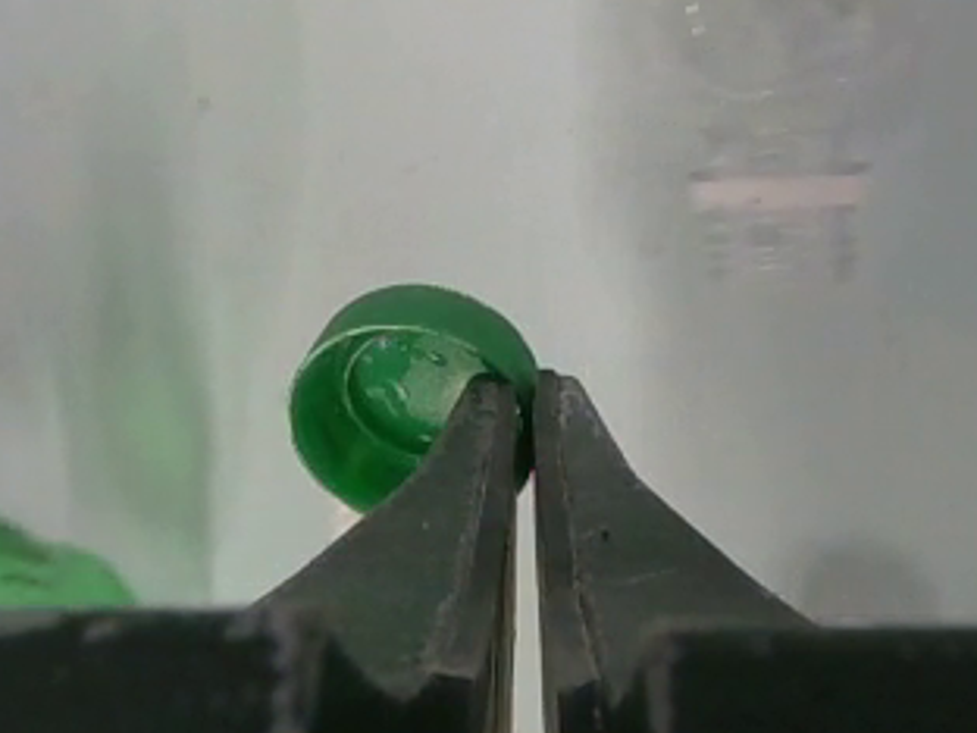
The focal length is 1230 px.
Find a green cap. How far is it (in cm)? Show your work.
Position in the image: (380, 380)
Edges: (296, 443), (507, 320)
Size in the image = √((507 − 296)² + (443 − 320)²) = 244 px
True size ≈ 3.0 cm
Depth = focal length × true size ÷ size in the image = 1230 × 3.0 ÷ 244 = 15.1 cm
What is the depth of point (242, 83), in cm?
33.8
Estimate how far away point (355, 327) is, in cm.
14.4
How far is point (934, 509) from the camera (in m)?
0.252
